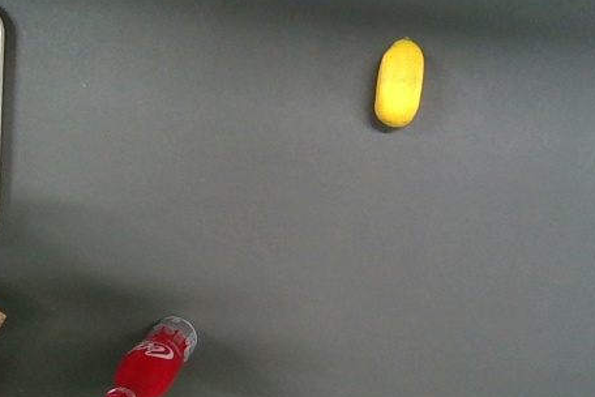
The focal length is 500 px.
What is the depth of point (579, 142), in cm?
56.1
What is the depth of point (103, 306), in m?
0.590
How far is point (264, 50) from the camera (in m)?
0.545
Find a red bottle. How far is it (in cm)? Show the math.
Pixel: (149, 368)
Endpoints: (125, 355), (170, 385)
Apparent size = √((170 - 125)² + (385 - 355)²) = 54 px
Actual size ≈ 5.1 cm
Depth = focal length · actual size / apparent size = 500 · 5.1 / 54 = 47.2 cm
